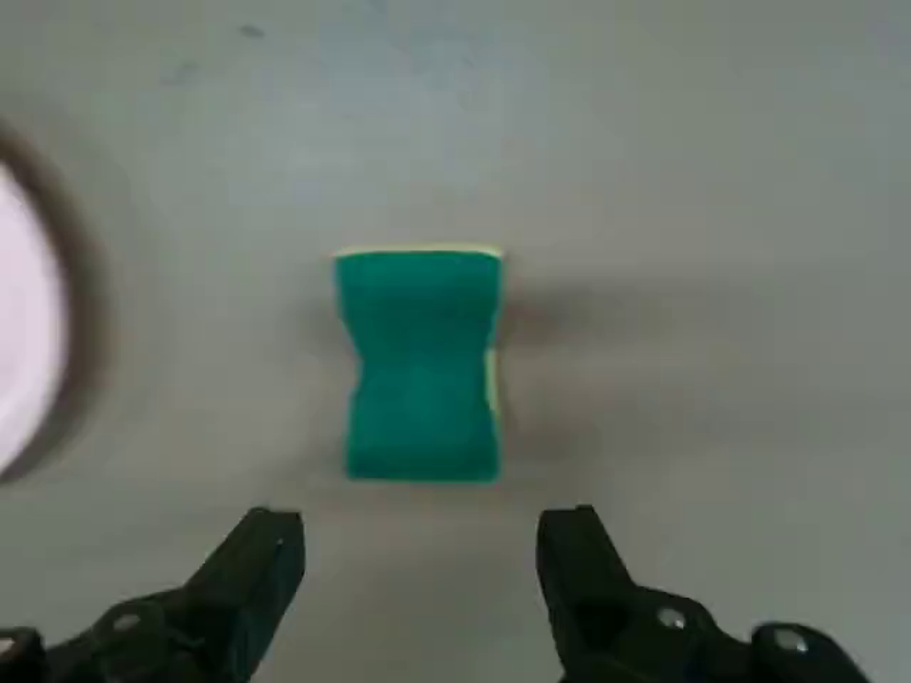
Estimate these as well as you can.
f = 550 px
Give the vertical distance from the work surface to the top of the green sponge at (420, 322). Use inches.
The top of the green sponge at (420, 322) is 1.1 in above the work surface.

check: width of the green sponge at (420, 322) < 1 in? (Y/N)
N

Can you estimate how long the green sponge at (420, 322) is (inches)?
The actual length of the green sponge at (420, 322) is close to 3.8 in.

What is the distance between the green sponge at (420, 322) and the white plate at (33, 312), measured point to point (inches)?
The green sponge at (420, 322) and the white plate at (33, 312) are 6.6 in apart.

